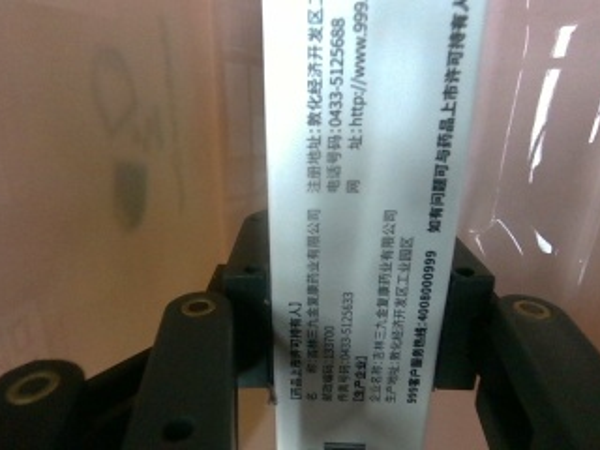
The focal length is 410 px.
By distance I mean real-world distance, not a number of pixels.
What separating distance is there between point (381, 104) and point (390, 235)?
0.85 inches

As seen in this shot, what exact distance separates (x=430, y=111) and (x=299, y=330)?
1.76 inches

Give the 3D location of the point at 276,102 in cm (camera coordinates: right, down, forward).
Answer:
(-0.4, -1.9, 6.2)

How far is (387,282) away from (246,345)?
3.1 centimetres

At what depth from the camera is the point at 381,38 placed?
58mm

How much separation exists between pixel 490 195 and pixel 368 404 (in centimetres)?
10.2

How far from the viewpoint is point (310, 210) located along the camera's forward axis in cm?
6.8

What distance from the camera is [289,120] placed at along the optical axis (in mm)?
63

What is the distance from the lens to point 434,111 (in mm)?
61

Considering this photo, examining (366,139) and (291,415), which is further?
(291,415)

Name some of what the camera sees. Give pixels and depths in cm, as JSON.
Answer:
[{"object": "white printed carton", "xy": [362, 188], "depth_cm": 6.6}]

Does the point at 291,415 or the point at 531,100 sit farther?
the point at 531,100

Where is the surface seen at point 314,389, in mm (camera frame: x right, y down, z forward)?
(3, 33, 82)

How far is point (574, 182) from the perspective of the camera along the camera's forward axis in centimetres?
14.7

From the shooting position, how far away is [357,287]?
0.073 meters

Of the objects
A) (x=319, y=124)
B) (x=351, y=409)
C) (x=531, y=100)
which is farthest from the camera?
(x=531, y=100)

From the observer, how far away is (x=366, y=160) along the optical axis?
6.4 cm

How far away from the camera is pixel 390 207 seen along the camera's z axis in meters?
0.067
